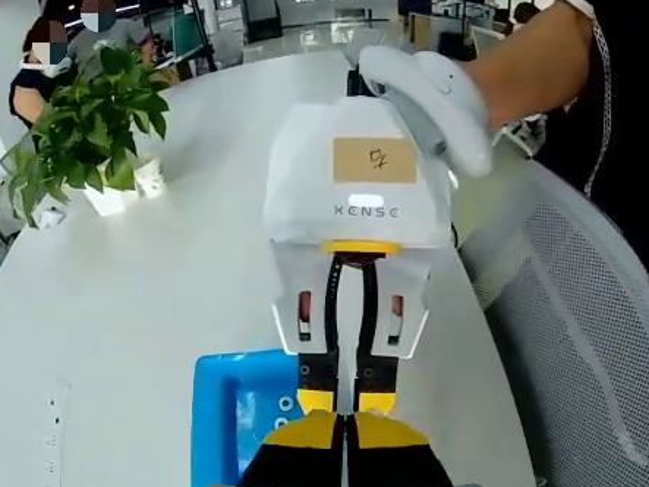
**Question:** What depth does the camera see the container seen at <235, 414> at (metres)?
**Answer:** Depth: 0.27 metres.

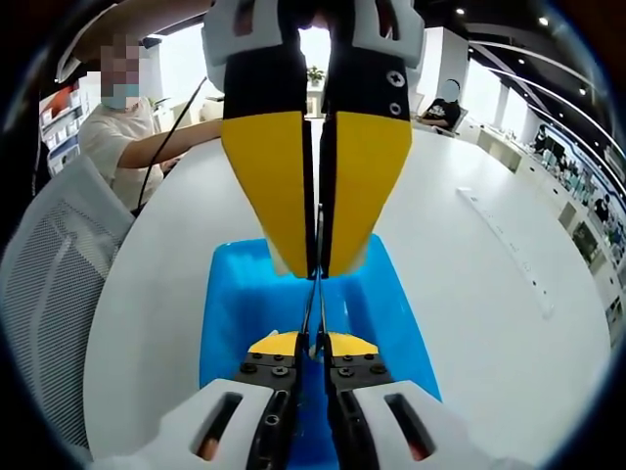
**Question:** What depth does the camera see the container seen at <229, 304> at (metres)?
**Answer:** Depth: 0.13 metres.

